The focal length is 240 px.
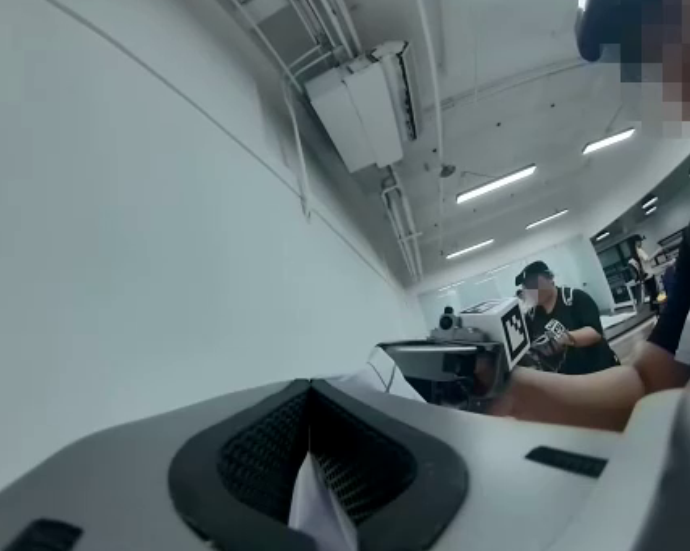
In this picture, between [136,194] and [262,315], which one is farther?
[262,315]

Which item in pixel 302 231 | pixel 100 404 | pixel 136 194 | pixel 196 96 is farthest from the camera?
pixel 302 231

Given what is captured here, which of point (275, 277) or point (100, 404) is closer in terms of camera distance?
point (100, 404)

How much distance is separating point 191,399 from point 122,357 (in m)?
0.135

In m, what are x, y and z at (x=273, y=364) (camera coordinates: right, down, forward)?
(-0.165, 0.217, 0.554)

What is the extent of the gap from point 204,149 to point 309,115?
0.906 metres

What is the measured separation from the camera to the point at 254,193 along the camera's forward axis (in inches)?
25.58

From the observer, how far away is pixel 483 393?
22.2cm

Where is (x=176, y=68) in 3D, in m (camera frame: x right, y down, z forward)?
(-0.419, -0.542, 0.407)

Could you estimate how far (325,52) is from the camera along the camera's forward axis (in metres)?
0.885

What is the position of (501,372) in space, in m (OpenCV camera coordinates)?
(0.158, 0.097, 0.223)

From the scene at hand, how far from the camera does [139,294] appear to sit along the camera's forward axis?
289 mm

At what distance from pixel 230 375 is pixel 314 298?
0.450 m

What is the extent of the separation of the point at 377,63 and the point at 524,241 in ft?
12.731

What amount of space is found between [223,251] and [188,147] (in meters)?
0.258

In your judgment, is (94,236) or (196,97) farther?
(196,97)

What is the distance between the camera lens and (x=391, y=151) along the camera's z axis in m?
1.399

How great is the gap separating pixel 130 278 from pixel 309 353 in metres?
0.544

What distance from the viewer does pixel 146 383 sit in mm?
265

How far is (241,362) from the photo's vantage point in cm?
46.2

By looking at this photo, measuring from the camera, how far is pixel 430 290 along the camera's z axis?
4.280m

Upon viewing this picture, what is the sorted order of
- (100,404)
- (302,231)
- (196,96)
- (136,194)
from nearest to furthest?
(100,404) → (136,194) → (196,96) → (302,231)

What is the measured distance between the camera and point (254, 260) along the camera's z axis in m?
0.596
